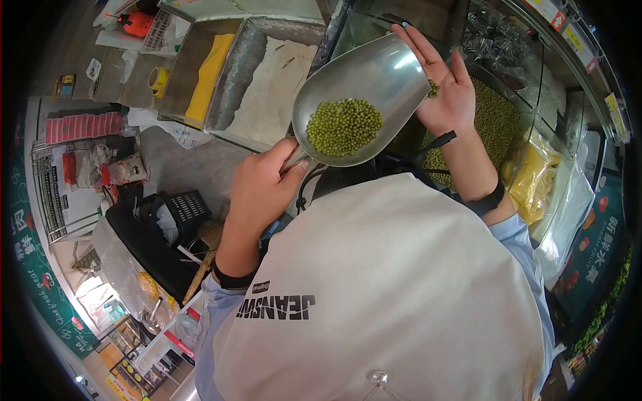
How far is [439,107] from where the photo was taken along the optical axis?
0.202 meters

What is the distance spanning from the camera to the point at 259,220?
21.7 centimetres

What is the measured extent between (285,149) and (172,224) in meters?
1.580

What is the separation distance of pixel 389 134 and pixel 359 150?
0.146ft

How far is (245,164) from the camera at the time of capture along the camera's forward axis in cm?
20.7

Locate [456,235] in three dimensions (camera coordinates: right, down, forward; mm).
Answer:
(108, 37, 140)

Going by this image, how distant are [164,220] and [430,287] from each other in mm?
1782

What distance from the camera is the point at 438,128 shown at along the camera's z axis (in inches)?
8.20

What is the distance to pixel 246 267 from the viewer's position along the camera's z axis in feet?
0.733

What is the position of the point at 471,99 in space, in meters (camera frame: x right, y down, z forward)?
(0.173, -0.107, 0.178)

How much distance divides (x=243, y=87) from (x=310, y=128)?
552 mm

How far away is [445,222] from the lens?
0.148 meters

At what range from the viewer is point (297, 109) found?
8.85 inches

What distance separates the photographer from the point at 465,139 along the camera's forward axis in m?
0.199

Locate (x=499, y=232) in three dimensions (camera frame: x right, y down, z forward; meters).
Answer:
(0.232, 0.056, 0.195)

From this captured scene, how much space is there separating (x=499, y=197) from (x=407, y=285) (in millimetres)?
192

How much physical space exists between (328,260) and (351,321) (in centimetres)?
5.0

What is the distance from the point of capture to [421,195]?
0.582 feet
